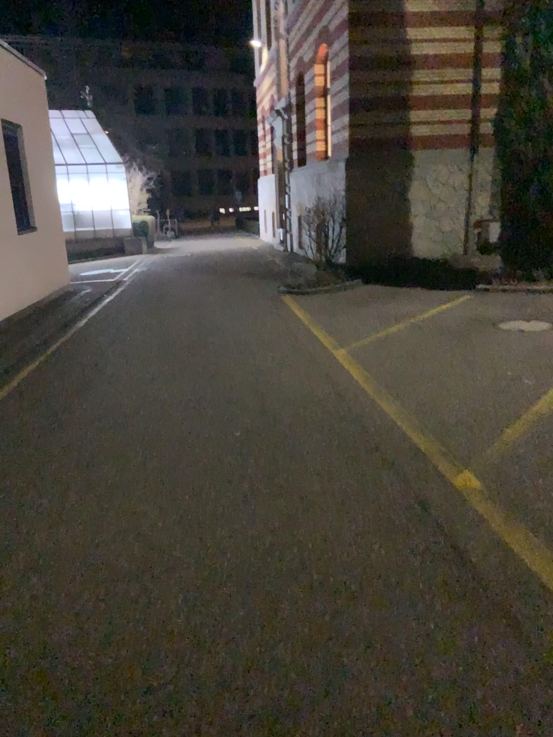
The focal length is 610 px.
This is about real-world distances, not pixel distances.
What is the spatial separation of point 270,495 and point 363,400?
1.68 meters

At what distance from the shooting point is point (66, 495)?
11.4 ft

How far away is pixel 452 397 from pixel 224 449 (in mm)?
1840

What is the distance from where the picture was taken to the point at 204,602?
2451 millimetres

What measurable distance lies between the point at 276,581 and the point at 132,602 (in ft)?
1.95

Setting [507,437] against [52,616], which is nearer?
[52,616]

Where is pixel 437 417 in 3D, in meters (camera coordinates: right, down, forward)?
(1.16, 0.41, 4.34)

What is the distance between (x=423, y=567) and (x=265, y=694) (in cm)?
93

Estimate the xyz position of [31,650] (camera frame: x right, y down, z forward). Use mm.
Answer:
(-892, 1063, 2230)

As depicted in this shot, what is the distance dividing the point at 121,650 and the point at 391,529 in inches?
52.9

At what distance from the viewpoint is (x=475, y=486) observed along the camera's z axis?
10.8 feet

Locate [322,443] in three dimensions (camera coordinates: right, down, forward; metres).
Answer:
(0.31, 0.55, 4.03)

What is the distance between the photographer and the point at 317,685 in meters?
2.00

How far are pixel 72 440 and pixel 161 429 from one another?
0.63m

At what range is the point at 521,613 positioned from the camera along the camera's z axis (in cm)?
228

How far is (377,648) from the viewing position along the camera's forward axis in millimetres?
2146

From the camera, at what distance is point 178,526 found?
9.99ft

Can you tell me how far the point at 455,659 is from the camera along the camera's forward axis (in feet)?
6.80

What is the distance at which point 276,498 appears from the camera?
330 cm
